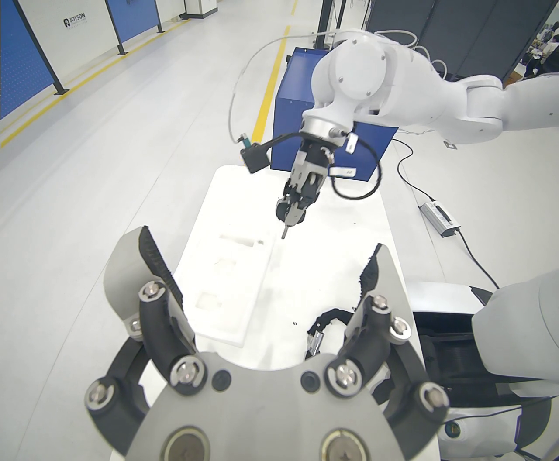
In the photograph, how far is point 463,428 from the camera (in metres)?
0.527

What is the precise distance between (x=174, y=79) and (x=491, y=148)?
3.918m

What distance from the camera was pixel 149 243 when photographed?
0.093m

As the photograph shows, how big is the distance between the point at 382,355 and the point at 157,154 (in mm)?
2059

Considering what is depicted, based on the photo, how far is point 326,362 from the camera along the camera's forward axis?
0.062 meters

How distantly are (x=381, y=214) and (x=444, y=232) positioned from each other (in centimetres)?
110.1

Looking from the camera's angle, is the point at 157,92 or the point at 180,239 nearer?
the point at 180,239

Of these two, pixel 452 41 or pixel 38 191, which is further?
pixel 452 41

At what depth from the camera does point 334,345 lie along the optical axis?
44.8 centimetres

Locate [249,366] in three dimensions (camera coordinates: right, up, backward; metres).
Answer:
(-0.037, -0.267, -0.416)

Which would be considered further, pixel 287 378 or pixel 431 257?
pixel 431 257

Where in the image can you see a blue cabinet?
(303,106)

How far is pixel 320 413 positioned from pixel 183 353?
42mm

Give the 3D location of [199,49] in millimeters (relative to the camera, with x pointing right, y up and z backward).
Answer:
(-1128, 3073, -3313)

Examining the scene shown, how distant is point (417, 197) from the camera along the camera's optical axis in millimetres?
1626

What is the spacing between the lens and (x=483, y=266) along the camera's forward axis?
1292 millimetres

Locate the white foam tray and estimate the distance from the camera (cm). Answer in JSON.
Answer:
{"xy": [227, 279], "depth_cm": 48.9}

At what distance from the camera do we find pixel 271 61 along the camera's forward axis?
3.088 m

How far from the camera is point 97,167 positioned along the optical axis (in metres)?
1.621
